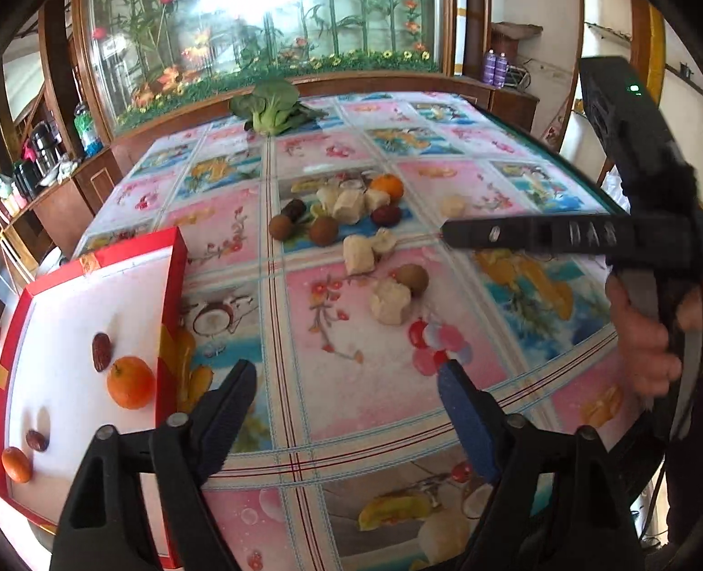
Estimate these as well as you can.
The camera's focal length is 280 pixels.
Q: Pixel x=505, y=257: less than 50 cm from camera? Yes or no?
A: yes
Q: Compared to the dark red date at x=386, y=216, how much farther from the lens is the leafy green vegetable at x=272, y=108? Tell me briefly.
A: 14 cm, approximately.
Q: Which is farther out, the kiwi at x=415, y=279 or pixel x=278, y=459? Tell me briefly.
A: The kiwi at x=415, y=279, by depth.
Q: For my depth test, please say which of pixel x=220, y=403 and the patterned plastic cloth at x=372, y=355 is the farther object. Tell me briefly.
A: The patterned plastic cloth at x=372, y=355 sits farther back.
